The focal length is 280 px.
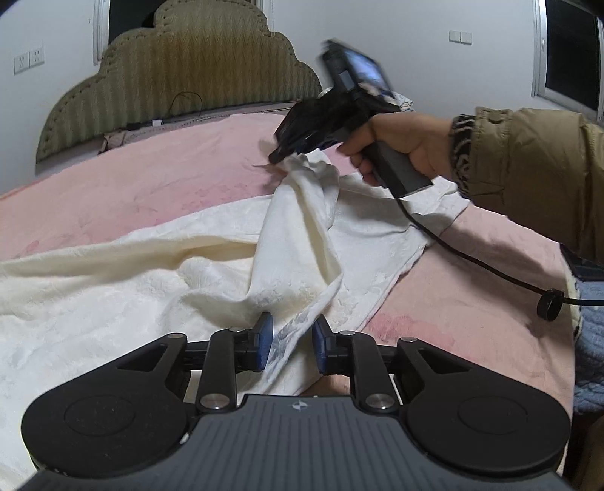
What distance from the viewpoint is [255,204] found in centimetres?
28.2

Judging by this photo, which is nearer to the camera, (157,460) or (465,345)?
(157,460)

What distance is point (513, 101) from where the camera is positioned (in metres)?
1.244

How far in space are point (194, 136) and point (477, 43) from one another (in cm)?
195.3

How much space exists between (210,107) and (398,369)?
1747mm

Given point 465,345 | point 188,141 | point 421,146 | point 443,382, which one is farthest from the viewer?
point 188,141

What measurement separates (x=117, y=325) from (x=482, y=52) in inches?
87.14

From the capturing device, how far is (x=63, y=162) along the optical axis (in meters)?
0.964

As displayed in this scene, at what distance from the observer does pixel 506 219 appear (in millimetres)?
299

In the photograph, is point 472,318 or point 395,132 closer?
point 472,318

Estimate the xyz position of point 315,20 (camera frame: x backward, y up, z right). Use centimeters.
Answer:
(-176.2, 194.6, 14.6)

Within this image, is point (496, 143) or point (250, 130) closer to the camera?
point (496, 143)

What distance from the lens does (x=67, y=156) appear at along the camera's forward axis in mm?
971

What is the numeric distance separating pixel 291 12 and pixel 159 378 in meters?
2.421

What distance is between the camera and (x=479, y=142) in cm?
17.9

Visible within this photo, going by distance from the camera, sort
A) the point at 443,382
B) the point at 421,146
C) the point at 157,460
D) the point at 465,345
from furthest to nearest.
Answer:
1. the point at 421,146
2. the point at 465,345
3. the point at 443,382
4. the point at 157,460

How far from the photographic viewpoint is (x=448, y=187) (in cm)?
35.3

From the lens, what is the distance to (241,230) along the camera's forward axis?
24.8cm

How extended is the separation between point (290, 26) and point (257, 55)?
18.55 inches

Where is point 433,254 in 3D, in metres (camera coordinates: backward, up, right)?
(-0.241, -0.001, 0.126)

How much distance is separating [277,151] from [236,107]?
1.557 metres

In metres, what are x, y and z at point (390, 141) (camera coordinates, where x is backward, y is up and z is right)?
(-0.242, 0.105, 0.088)

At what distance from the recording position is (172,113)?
4.268ft
